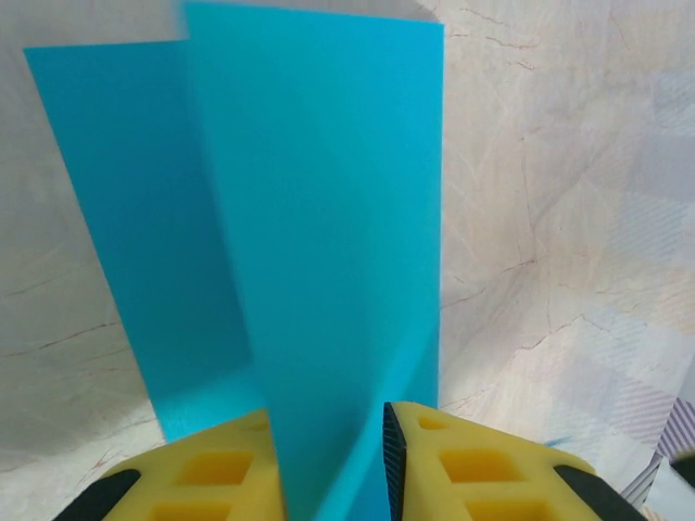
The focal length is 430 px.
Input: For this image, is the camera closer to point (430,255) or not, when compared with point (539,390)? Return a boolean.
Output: True
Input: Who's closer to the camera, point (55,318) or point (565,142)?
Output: Point (55,318).
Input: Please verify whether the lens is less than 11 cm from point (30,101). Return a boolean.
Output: True
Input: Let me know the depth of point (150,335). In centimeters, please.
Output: Approximately 9.0 cm.
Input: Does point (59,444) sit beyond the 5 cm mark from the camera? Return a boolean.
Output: True
